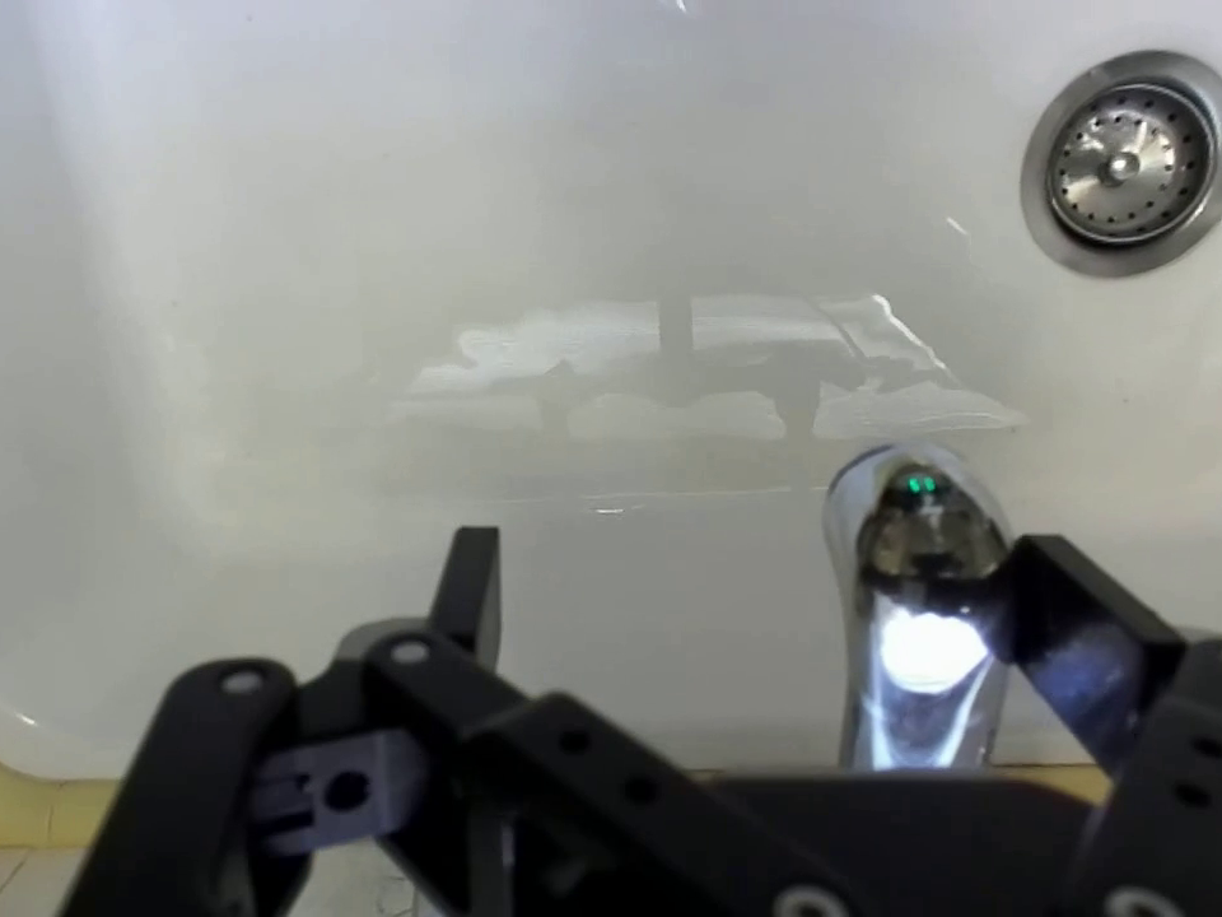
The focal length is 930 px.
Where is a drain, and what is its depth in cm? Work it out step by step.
Pixel: (1132, 167)
Edge pixels: (1132, 55), (1132, 273)
Size in the image = 273 − 55 = 218 px
Actual size ≈ 11.1 cm
Depth = focal length × actual size ÷ size in the image = 930 × 11.1 ÷ 218 = 47.4 cm
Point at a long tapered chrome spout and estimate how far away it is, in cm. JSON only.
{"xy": [917, 533], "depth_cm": 15.4}
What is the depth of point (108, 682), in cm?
46.4
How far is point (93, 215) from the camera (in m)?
0.49
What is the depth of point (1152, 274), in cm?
50.8
